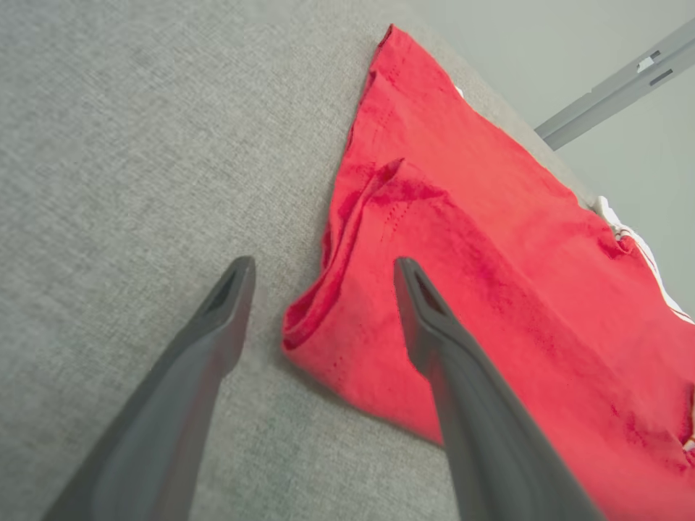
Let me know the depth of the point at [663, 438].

Its depth is about 21.5 cm.

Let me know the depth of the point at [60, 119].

Its depth is about 9.9 cm.

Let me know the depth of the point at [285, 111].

Its depth is about 15.3 cm.

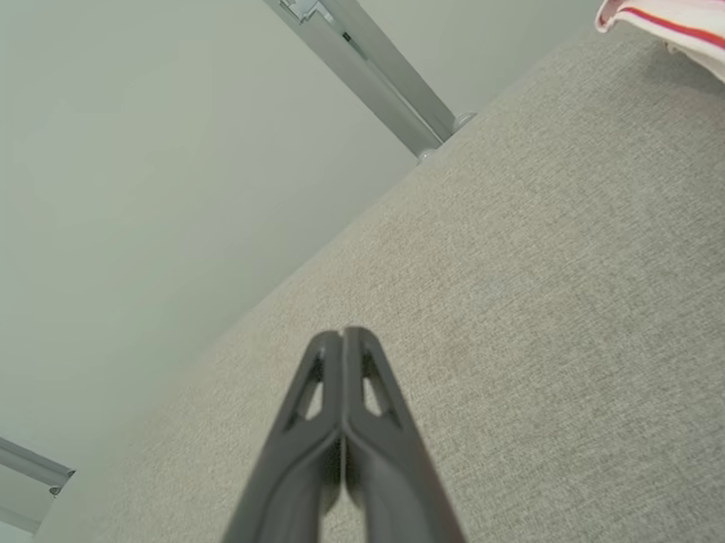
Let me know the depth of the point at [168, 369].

Its depth is about 97.5 cm.

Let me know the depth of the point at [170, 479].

Its depth is about 41.2 cm.

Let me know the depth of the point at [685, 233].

Its depth is about 22.3 cm.

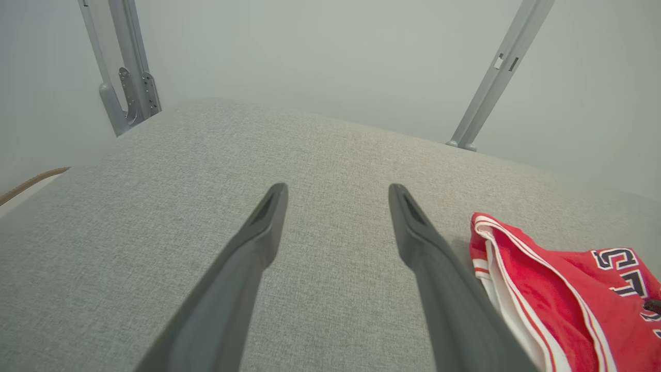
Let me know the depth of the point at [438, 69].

Its depth is about 66.8 cm.

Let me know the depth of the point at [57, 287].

Its depth is about 17.6 cm.

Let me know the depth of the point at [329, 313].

Its depth is about 19.3 cm.

